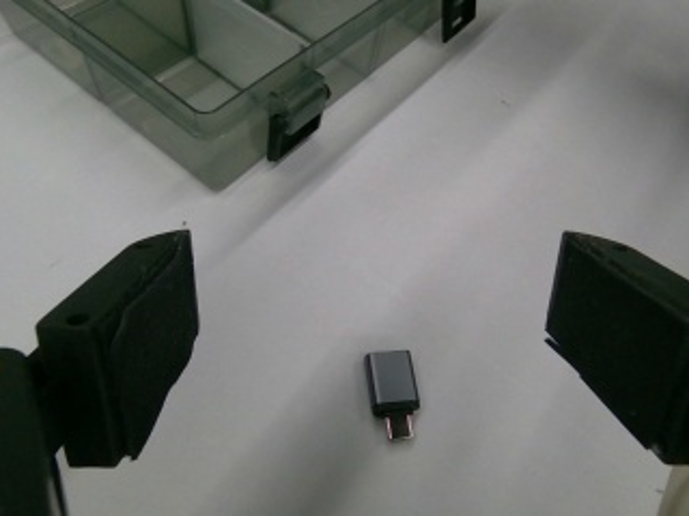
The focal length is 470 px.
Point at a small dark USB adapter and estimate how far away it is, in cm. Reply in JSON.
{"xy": [390, 368], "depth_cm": 14.5}
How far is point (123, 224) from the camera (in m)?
0.164
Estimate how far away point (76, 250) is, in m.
0.157
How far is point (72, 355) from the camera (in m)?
0.065
